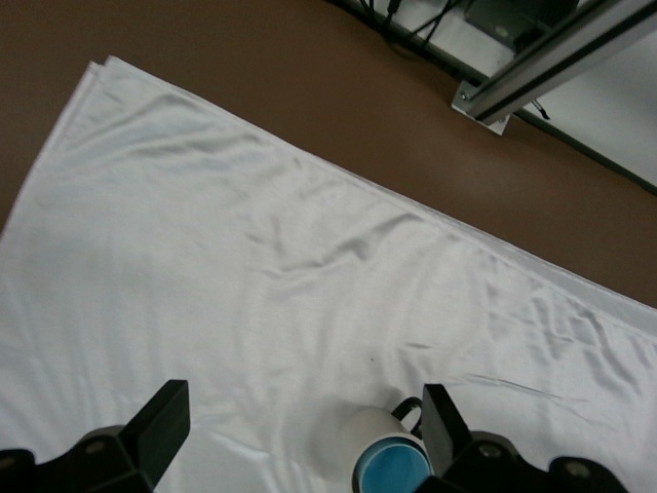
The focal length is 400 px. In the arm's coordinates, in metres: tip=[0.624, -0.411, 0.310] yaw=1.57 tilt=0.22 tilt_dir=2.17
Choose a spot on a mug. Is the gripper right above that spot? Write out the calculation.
Mug: at (361, 437)
Spot straight below the gripper: (275, 313)
Offset right in the image ≈ 0.088 m
Offset up in the image ≈ -0.130 m
Image right, in the arm's axes = (cos(yaw), sin(yaw)) = (cos(1.57), sin(1.57)) = (0.001, 1.000)
Image up, in the arm's axes = (-sin(yaw), cos(yaw)) = (-1.000, 0.001)
Move = offset right × image right + offset up × image up = 0.088 × (0.001, 1.000) + (-0.130) × (-1.000, 0.001) = (0.130, 0.088) m
New position = tip + move = (0.624, -0.411) + (0.130, 0.088) = (0.754, -0.323) m
Length of the move = √(0.130² + 0.088²) = 0.157 m
Lined up (within 0.02 m)? 0.157 ≥ 0.02, so no
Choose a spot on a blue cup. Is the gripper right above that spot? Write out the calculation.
Blue cup: at (392, 470)
Spot straight below the gripper: (275, 313)
Offset right in the image ≈ 0.110 m
Offset up in the image ≈ -0.151 m
Image right, in the arm's axes = (cos(yaw), sin(yaw)) = (cos(1.57), sin(1.57)) = (0.001, 1.000)
Image up, in the arm's axes = (-sin(yaw), cos(yaw)) = (-1.000, 0.001)
Move = offset right × image right + offset up × image up = 0.110 × (0.001, 1.000) + (-0.151) × (-1.000, 0.001) = (0.151, 0.110) m
New position = tip + move = (0.624, -0.411) + (0.151, 0.110) = (0.775, -0.301) m
Length of the move = √(0.151² + 0.110²) = 0.187 m
Lined up (within 0.02 m)? 0.187 ≥ 0.02, so no
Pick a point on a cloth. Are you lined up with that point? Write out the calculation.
Cloth: at (258, 258)
Spot straight below the gripper: (275, 313)
Offset right in the image ≈ -0.019 m
Offset up in the image ≈ 0.067 m
Image right, in the arm's axes = (cos(yaw), sin(yaw)) = (cos(1.57), sin(1.57)) = (0.001, 1.000)
Image up, in the arm's axes = (-sin(yaw), cos(yaw)) = (-1.000, 0.001)
Move = offset right × image right + offset up × image up = -0.019 × (0.001, 1.000) + 0.067 × (-1.000, 0.001) = (-0.067, -0.019) m
New position = tip + move = (0.624, -0.411) + (-0.067, -0.019) = (0.557, -0.430) m
Length of the move = √((-0.067)² + (-0.019)²) = 0.070 m
Lined up (within 0.02 m)? 0.070 ≥ 0.02, so no
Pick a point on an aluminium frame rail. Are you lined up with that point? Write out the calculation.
Aluminium frame rail: at (543, 58)
Spot straight below the gripper: (275, 313)
Offset right in the image ≈ 0.244 m
Offset up in the image ≈ 0.244 m
Image right, in the arm's axes = (cos(yaw), sin(yaw)) = (cos(1.57), sin(1.57)) = (0.001, 1.000)
Image up, in the arm's axes = (-sin(yaw), cos(yaw)) = (-1.000, 0.001)
Move = offset right × image right + offset up × image up = 0.244 × (0.001, 1.000) + 0.244 × (-1.000, 0.001) = (-0.244, 0.244) m
New position = tip + move = (0.624, -0.411) + (-0.244, 0.244) = (0.380, -0.167) m
Length of the move = √((-0.244)² + 0.244²) = 0.345 m
Lined up (within 0.02 m)? 0.345 ≥ 0.02, so no
